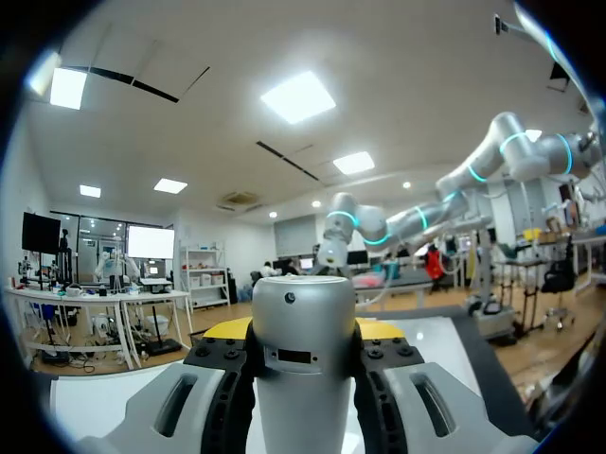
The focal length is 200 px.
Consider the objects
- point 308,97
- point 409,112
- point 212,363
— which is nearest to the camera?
point 212,363

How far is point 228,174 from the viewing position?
325.0cm

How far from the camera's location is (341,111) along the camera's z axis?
2018mm

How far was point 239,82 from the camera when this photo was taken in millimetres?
1420

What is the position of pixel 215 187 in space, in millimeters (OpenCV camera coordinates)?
(-1869, -937, 3697)

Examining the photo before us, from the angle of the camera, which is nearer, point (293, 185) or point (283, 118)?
point (283, 118)

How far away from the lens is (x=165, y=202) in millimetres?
3905

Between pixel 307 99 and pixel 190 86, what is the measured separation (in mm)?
1193

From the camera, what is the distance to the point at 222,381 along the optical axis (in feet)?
0.169

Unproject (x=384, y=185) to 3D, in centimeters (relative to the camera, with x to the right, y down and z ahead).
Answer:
(174.8, -108.9, 422.2)

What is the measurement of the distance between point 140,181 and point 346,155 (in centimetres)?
376.2

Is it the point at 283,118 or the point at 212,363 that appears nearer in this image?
the point at 212,363

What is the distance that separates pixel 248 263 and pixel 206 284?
165.9 centimetres

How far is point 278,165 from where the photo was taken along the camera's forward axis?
3.237 meters

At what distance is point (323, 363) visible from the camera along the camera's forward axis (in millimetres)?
73

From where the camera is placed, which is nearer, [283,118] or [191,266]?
[283,118]

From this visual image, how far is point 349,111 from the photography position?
6.624 ft

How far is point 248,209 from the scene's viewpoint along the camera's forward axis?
5.274 metres

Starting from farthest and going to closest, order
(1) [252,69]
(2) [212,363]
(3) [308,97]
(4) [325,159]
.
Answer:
(4) [325,159], (3) [308,97], (1) [252,69], (2) [212,363]

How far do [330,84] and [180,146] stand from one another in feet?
6.785

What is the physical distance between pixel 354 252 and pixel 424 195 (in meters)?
2.506

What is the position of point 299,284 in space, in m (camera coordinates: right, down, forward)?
(-0.003, 0.021, 0.081)

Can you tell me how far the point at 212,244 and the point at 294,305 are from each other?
555.3cm
